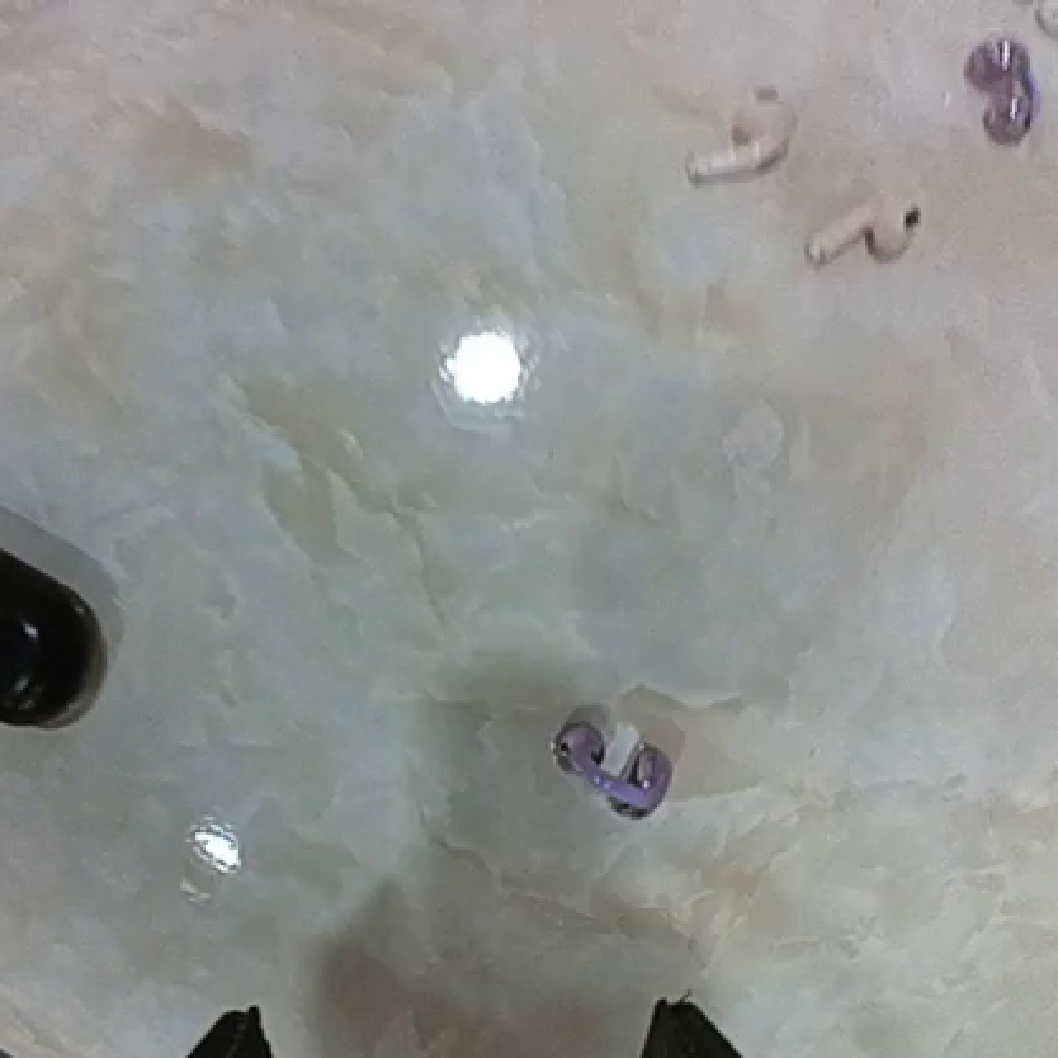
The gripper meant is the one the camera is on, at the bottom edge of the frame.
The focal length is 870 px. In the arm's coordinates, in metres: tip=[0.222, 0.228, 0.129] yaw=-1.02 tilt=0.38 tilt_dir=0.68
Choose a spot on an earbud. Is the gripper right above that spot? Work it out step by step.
Earbud: at (762, 125)
Where the gripper would land: (479, 792)
Error right in the image ≈ 0.080 m
Error up in the image ≈ 0.173 m
Image right, in the arm's axes = (cos(yaw), sin(yaw)) = (cos(-1.02), sin(-1.02)) = (0.523, -0.852)
Image up, in the arm's axes = (-sin(yaw), cos(yaw)) = (0.852, 0.523)
Move = error right × image right + error up × image up = 0.080 × (0.523, -0.852) + 0.173 × (0.852, 0.523) = (0.189, 0.022) m
Goal = tip + move = (0.222, 0.228) + (0.189, 0.022) = (0.411, 0.250) m
Distance to move = √(0.189² + 0.022²) = 0.190 m
Lined up (within 0.02 m)? 0.190 ≥ 0.02, so no
